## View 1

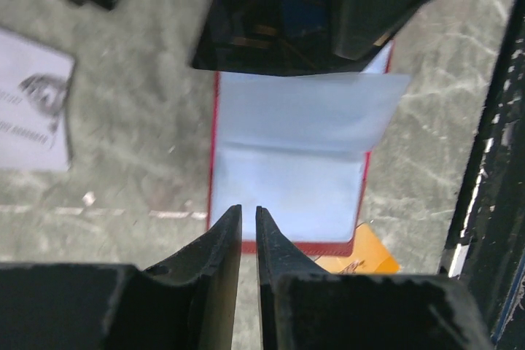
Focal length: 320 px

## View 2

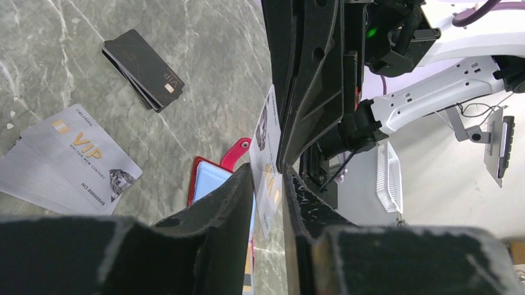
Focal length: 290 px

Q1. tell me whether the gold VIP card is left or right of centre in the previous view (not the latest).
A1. left

